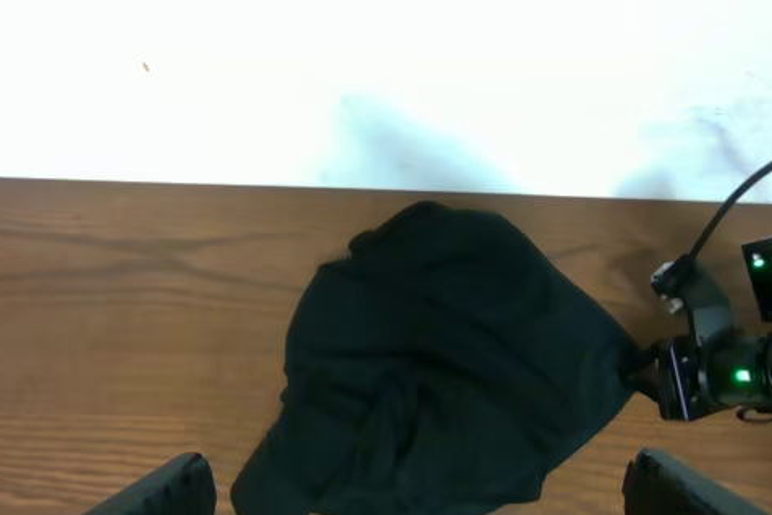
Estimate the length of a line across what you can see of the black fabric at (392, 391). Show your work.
Physical size ~ 27.2 cm
Opposite edges: (300, 305), (511, 503)
Size in the image = sqrt((511 - 300)**2 + (503 - 305)**2) = 289 px
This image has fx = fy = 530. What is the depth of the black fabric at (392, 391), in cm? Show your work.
Depth = focal length * physical size / size in the image = 530 * 27.2 / 289 = 49.9 cm
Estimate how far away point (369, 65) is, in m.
0.468
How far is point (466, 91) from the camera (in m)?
0.493
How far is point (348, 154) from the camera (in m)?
0.572
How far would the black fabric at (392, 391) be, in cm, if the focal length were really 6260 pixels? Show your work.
Depth = focal length * physical size / size in the image = 6260 * 27.2 / 289 = 589.2 cm
